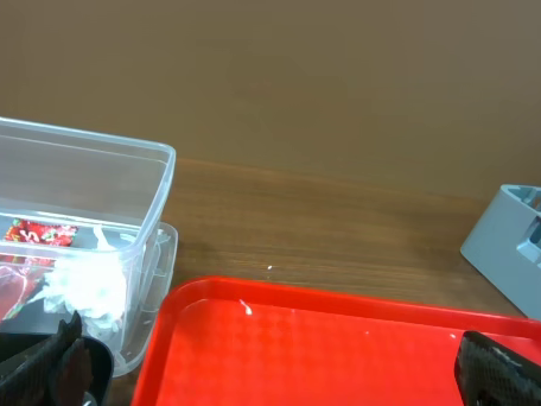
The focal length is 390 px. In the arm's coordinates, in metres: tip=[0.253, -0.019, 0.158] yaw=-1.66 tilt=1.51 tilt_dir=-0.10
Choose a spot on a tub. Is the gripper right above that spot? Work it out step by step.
Tub: pixel (135, 191)
Going straight down, the gripper lands: below the picture
Offset right in the picture ≈ -0.113 m
Offset up in the picture ≈ 0.274 m
Picture right, in the arm's axes = (cos(yaw), sin(yaw)) = (cos(-1.66), sin(-1.66)) = (-0.089, -0.996)
Picture up, in the arm's axes = (-sin(yaw), cos(yaw)) = (0.996, -0.089)
Move = offset right × picture right + offset up × picture up = -0.113 × (-0.089, -0.996) + 0.274 × (0.996, -0.089) = (0.283, 0.088) m
New position = tip + move = (0.253, -0.019) + (0.283, 0.088) = (0.536, 0.069) m
Distance to move = √(0.283² + 0.088²) = 0.296 m
Lined up (within 0.02 m)? 0.296 ≥ 0.02, so no
